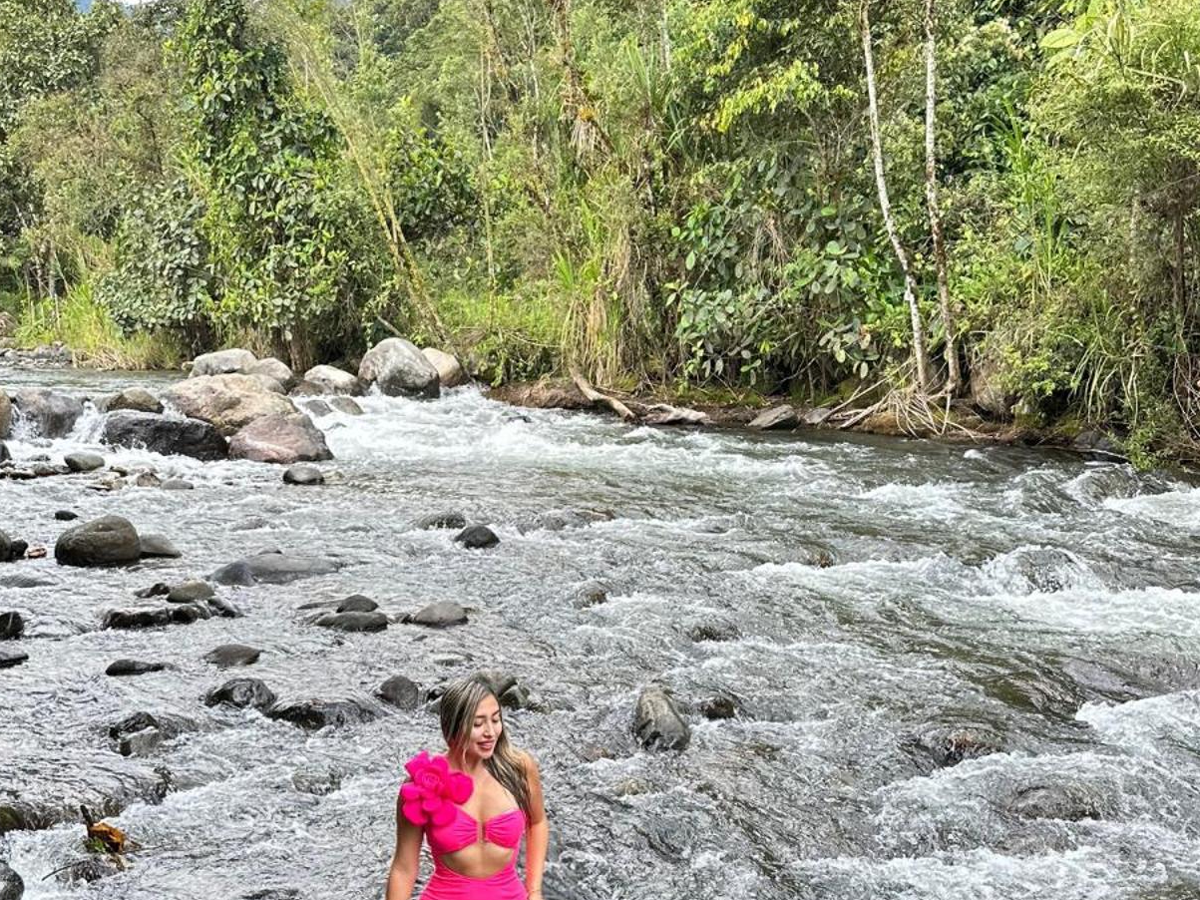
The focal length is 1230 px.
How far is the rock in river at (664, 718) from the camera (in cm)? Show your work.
Edge pixels: (656, 683), (656, 751)
True size ≈ 33.9 cm
Size in pixels = 751 − 683 = 68 px
Distance from the camera = focal length × true size / size in pixels = 1230 × 33.9 / 68 = 613.2 cm
